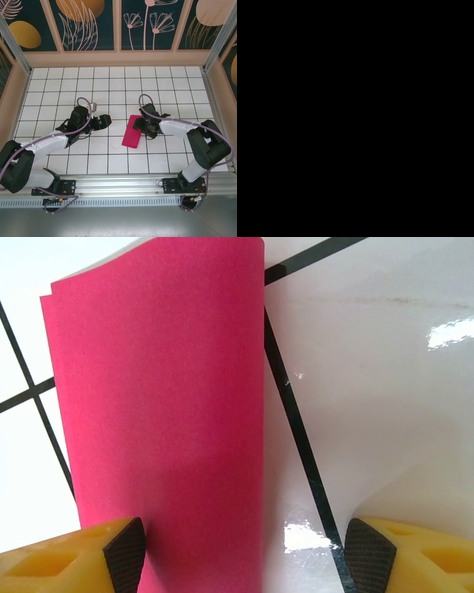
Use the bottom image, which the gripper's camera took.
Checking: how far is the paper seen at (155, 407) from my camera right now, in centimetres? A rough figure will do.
Close to 9 cm.
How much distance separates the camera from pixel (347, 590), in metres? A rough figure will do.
Around 0.09 m.
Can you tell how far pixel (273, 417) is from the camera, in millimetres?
Pixel (273, 417) sits about 91 mm away.
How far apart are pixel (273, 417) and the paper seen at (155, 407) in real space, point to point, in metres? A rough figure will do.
Somewhere around 0.04 m.
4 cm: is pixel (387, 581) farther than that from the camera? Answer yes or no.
yes
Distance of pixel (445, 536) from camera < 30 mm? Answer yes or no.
no
